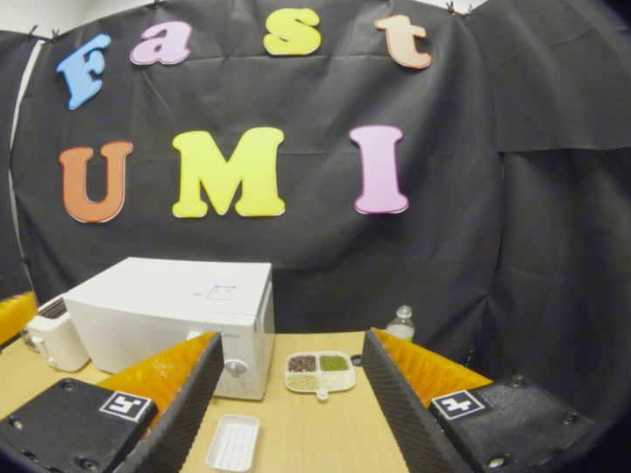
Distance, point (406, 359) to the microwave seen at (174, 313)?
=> About 424 millimeters
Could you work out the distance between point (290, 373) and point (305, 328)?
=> About 326 millimeters
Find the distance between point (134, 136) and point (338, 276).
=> About 841 millimeters
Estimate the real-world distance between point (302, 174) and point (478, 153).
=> About 617 millimeters
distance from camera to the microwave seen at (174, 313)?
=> About 423 millimeters
